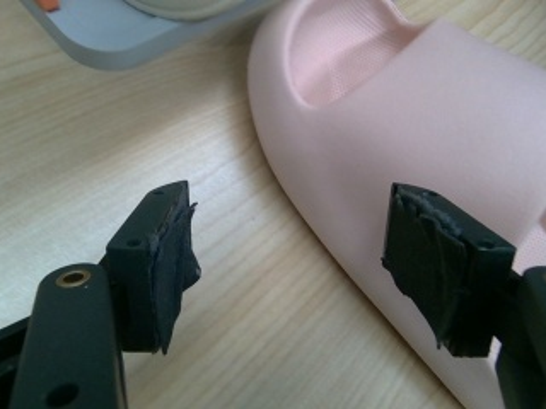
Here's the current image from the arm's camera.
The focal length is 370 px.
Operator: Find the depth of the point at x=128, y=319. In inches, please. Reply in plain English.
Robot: 2.9 inches, roughly.
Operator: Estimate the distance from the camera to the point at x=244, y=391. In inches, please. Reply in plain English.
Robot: It's 5.4 inches away.
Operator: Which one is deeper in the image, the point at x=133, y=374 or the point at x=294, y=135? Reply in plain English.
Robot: The more distant is the point at x=294, y=135.
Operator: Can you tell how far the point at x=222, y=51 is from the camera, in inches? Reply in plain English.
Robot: 7.5 inches.
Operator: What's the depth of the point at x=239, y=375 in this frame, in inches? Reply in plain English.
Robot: I'd say 5.4 inches.
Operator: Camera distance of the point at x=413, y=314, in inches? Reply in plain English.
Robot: About 5.4 inches from the camera.
